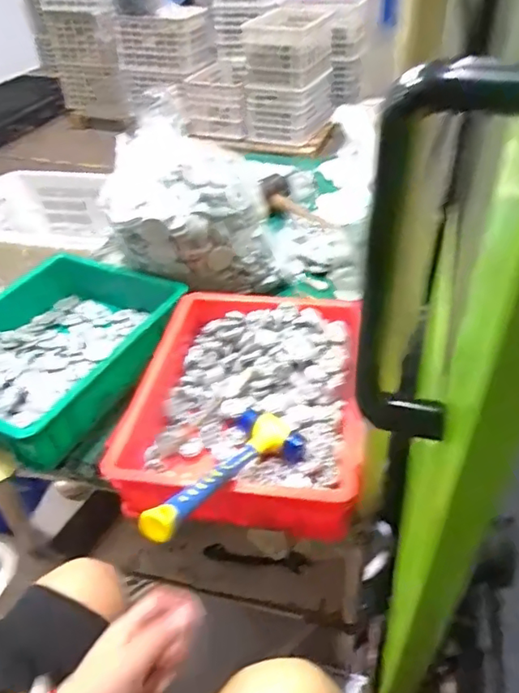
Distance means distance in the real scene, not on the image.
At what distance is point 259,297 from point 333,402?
0.20 meters

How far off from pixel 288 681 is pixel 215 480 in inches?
6.98

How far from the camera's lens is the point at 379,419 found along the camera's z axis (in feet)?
1.03

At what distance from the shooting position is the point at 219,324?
2.729ft

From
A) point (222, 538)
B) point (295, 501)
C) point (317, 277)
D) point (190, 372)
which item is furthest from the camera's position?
point (317, 277)

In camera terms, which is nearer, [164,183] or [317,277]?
[164,183]

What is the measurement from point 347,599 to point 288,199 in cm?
81.5

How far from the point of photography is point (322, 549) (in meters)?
0.86

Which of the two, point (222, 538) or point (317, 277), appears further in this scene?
point (317, 277)

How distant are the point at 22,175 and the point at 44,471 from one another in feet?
4.09

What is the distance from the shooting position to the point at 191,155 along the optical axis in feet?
2.94

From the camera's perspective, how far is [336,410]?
720mm

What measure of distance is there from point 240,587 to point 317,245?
0.63m

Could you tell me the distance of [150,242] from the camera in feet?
2.80

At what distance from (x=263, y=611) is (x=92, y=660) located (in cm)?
47.8

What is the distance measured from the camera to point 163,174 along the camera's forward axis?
0.87 m

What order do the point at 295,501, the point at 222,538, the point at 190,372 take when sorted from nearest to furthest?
1. the point at 295,501
2. the point at 190,372
3. the point at 222,538

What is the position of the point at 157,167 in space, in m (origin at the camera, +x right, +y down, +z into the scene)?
(-0.161, -0.283, 0.874)

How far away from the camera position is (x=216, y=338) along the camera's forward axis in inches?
32.21

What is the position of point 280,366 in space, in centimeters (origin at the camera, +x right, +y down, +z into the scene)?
(3.0, 2.8, 77.7)

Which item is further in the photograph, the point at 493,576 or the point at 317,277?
the point at 317,277

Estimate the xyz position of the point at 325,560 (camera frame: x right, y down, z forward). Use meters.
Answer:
(0.102, 0.330, 0.851)

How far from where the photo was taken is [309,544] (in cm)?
86.9
